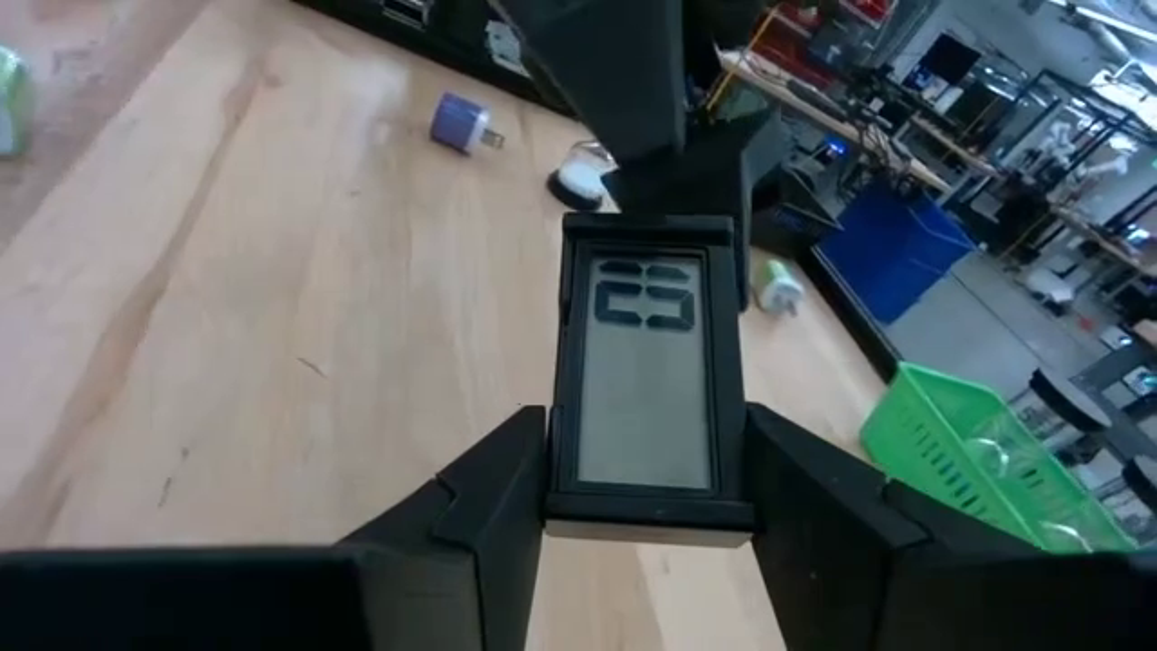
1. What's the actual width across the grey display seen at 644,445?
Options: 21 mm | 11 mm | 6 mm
21 mm
